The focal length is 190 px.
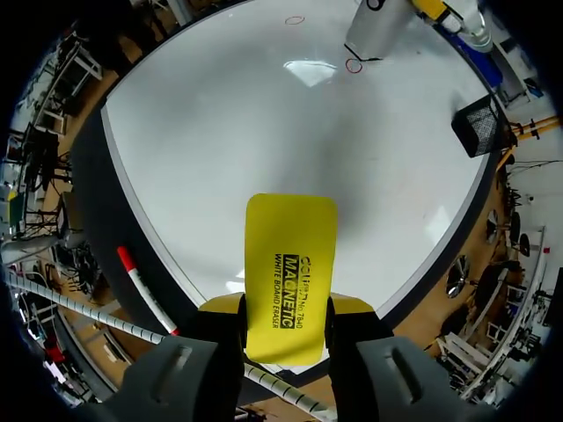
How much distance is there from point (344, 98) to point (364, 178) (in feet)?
0.34

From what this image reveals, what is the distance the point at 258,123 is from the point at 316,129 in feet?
0.21

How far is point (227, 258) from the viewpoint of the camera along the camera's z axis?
7.17 inches

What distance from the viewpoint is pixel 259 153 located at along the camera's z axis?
0.600 ft

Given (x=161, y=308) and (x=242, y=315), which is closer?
(x=242, y=315)

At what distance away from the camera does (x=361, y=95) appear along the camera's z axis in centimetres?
18.5

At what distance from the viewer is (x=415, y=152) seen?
0.610 feet

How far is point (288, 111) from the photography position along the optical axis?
0.601 feet

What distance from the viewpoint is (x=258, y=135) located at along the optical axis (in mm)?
183

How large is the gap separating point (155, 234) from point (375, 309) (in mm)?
280

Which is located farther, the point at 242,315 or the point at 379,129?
the point at 379,129

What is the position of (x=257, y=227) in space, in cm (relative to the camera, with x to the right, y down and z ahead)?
(-1.4, 0.6, 9.2)

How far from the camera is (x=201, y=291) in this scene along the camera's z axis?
182mm

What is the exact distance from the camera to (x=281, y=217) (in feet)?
0.30

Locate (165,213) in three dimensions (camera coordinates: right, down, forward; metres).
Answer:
(-0.138, -0.002, 0.181)

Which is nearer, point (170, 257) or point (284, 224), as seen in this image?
point (284, 224)

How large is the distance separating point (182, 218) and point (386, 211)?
226mm

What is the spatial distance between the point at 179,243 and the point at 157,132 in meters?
0.15

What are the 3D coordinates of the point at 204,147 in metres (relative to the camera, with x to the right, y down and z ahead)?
(-0.090, -0.075, 0.182)

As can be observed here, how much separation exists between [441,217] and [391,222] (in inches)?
3.67

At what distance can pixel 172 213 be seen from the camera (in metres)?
0.18
